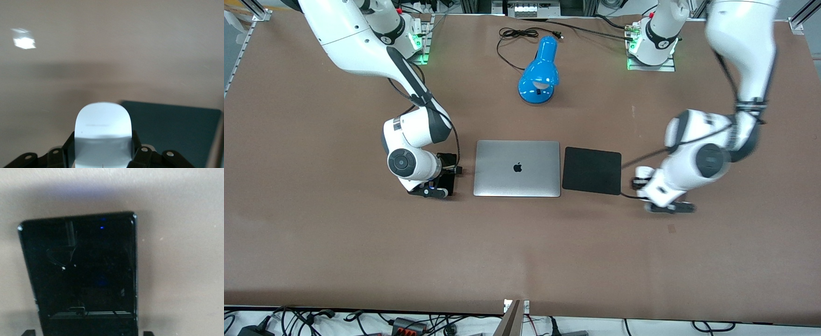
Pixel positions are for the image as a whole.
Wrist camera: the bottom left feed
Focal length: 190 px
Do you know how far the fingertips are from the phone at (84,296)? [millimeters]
It's 57 mm.
